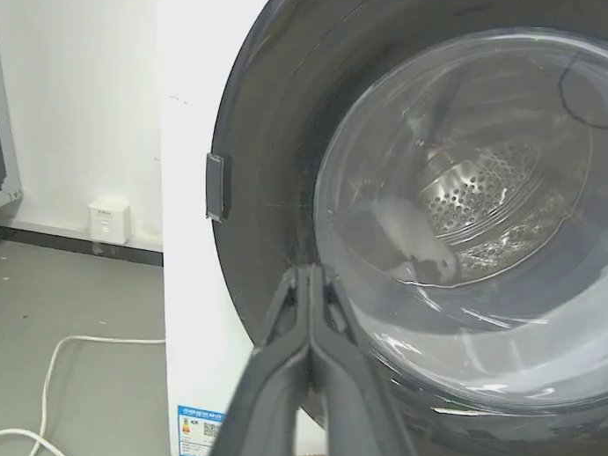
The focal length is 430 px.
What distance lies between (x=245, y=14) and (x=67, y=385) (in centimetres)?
71.2

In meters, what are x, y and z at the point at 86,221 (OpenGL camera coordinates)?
(-0.568, 0.016, -1.133)

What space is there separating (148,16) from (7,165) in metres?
0.518

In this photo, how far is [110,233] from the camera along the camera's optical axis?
43.88 inches

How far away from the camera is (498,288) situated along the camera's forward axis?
18.23 inches

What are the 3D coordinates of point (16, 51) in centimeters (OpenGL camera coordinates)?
(-63.8, 39.1, -96.9)

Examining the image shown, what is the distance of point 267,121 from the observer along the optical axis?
37.8cm

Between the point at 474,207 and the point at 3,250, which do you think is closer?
the point at 474,207

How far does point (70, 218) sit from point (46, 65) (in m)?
0.377

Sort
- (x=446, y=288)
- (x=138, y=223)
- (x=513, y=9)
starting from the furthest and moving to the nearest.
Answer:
(x=138, y=223)
(x=446, y=288)
(x=513, y=9)

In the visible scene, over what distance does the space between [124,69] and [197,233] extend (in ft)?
2.210

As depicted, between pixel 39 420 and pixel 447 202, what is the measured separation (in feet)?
2.347

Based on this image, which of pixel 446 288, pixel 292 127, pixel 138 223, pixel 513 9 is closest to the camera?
pixel 513 9

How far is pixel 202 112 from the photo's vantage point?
1.312 feet

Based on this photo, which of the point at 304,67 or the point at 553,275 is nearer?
the point at 304,67

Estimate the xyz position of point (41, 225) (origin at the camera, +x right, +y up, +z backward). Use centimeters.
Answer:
(-70.0, 0.5, -115.7)

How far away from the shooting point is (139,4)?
2.941ft

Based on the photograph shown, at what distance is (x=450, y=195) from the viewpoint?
43.9cm

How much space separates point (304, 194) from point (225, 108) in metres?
0.108

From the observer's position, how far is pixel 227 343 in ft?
1.678

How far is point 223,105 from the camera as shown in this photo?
37.3 centimetres

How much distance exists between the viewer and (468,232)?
45.1 centimetres
